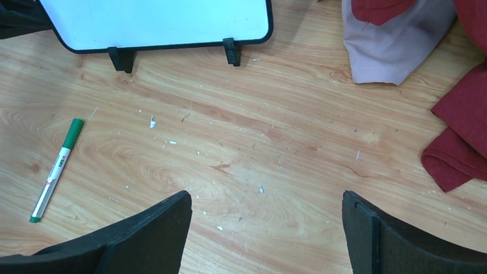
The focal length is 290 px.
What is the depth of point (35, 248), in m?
0.36
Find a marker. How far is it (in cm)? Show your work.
Location: (77, 124)
Edges: (34, 222), (79, 119)
Apparent size = √((79 − 34)² + (222 − 119)²) = 112 px
Physical size ≈ 14.1 cm
Distance = focal length × physical size / apparent size = 290 × 14.1 / 112 = 36.5 cm
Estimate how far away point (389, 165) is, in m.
0.32
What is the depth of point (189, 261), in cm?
32.4
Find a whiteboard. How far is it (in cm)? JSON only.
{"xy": [99, 25], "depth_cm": 36.7}
